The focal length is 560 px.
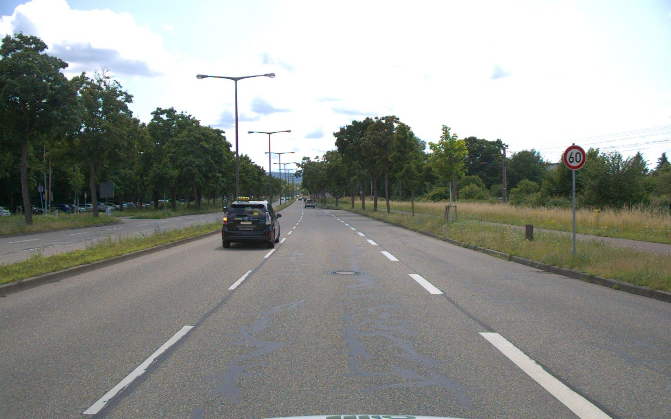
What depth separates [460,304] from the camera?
8907 millimetres

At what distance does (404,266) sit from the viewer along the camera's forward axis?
47.6 ft

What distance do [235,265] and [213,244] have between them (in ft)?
23.9

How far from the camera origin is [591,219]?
2883 cm

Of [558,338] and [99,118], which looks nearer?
[558,338]

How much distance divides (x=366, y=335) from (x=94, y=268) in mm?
8092

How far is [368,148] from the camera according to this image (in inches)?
2110

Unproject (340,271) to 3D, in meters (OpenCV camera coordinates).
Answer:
(0.00, 1.45, 13.09)

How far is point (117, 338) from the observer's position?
654 cm

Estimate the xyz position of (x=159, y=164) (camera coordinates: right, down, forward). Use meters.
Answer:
(-22.23, -4.85, 69.19)

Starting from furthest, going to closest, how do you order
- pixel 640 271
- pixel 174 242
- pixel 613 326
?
pixel 174 242 → pixel 640 271 → pixel 613 326

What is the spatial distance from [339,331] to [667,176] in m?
74.1

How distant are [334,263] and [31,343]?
9.32 meters

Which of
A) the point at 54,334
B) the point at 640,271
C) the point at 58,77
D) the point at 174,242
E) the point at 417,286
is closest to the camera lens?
the point at 54,334

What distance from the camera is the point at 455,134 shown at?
3122 centimetres

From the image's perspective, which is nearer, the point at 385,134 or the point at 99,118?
the point at 99,118

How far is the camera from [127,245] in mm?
16665

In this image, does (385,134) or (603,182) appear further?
(385,134)

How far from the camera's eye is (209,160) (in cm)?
7729

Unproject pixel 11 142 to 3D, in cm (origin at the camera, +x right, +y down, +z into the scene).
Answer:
(-2088, -382, 3576)

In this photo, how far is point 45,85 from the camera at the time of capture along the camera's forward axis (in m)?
36.8

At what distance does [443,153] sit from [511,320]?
79.5 feet

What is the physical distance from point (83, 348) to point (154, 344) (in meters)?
0.73
